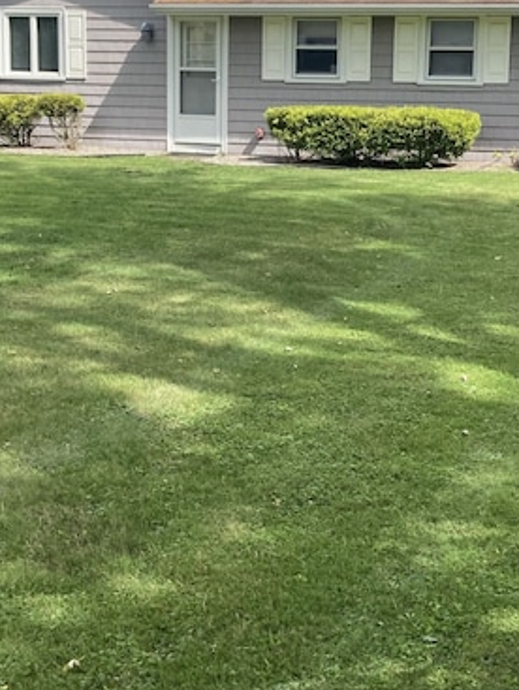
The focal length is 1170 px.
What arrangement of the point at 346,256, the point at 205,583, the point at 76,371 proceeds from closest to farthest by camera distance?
the point at 205,583 < the point at 76,371 < the point at 346,256

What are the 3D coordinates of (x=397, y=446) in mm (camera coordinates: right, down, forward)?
(543, 397, 4626)

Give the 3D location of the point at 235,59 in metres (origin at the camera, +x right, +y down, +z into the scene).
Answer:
(-0.35, -4.31, 17.55)

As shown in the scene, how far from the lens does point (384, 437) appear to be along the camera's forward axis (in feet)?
15.5

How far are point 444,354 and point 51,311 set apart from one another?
2.26m

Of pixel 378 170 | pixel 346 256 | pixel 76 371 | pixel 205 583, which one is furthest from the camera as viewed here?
pixel 378 170

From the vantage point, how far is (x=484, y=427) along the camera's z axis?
4.86 m

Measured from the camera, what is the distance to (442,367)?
575 cm

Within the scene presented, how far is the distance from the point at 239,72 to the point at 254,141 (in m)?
1.08

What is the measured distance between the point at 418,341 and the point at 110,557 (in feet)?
9.90

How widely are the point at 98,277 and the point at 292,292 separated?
4.20ft

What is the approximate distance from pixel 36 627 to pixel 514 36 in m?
14.7

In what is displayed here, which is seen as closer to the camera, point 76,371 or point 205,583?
point 205,583

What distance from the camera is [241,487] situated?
419 centimetres

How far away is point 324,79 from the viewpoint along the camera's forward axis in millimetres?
17252

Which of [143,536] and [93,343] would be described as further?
[93,343]

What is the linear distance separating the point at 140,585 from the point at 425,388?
233cm

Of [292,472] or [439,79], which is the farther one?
[439,79]

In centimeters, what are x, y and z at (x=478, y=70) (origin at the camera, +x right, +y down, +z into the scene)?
(310, -388, 1646)

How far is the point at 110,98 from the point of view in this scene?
59.3ft

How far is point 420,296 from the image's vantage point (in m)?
7.34

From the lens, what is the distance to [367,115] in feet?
50.7

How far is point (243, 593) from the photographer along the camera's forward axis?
3378mm
